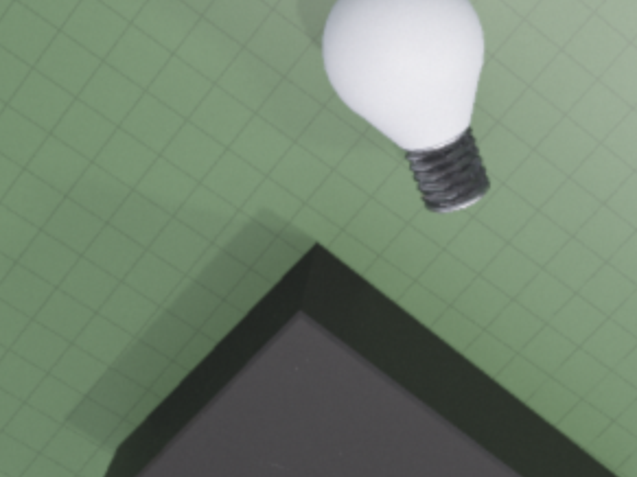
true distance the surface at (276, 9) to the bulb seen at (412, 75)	4.0 centimeters.
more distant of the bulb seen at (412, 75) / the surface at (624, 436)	The surface at (624, 436).
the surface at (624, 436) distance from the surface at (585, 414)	1.1 centimeters.
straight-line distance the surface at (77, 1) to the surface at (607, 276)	12.3 centimeters.
